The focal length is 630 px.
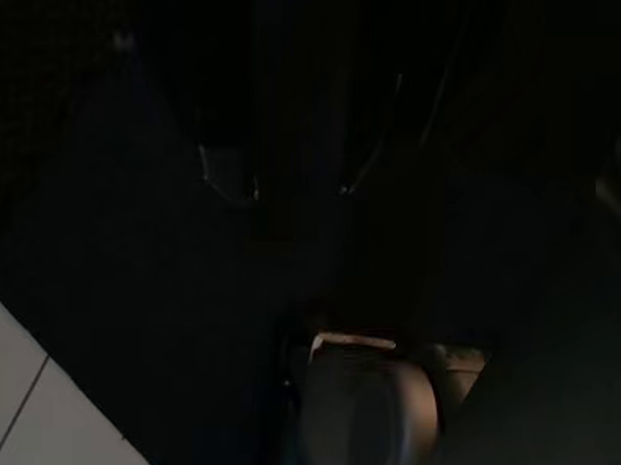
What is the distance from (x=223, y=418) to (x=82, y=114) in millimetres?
328

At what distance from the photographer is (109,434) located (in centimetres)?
51.8

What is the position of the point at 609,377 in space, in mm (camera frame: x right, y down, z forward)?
(71, 35, 155)

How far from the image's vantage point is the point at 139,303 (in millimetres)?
566

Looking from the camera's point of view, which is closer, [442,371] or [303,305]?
[442,371]

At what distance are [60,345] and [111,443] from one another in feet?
0.317

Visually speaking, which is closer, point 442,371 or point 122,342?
point 442,371

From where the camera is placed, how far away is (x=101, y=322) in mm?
549

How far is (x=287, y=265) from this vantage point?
0.623 m

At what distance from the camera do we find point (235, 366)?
1.874 feet

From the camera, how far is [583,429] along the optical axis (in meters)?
0.162

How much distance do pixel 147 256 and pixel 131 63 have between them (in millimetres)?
215

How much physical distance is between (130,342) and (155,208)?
13.8 cm

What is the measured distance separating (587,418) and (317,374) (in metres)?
0.190

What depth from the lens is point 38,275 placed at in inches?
21.49

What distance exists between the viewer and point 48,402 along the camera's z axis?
511mm

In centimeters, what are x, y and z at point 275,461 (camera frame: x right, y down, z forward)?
(-3.1, 19.9, 53.4)

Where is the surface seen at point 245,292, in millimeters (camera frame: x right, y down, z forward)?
(-63, 58, 599)

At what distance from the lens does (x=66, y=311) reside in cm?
54.3
